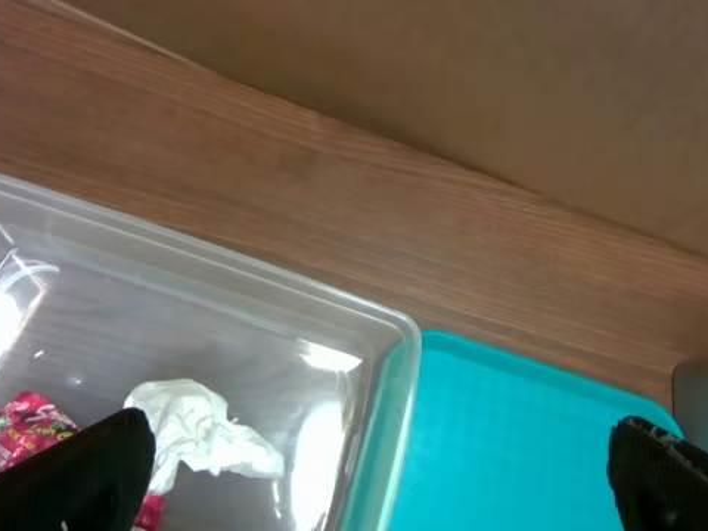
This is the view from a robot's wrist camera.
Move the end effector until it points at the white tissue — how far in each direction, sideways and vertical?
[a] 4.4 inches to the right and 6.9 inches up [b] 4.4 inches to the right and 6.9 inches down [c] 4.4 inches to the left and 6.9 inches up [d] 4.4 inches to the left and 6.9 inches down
[d]
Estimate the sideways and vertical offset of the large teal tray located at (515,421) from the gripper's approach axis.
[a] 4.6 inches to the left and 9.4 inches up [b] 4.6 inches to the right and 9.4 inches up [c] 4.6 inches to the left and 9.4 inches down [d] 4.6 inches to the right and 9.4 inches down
[d]
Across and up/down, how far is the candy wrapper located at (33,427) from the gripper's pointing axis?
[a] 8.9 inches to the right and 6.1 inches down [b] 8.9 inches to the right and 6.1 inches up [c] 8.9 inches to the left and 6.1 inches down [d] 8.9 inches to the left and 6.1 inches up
[c]
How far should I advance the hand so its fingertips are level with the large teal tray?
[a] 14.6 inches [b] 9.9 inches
[b]
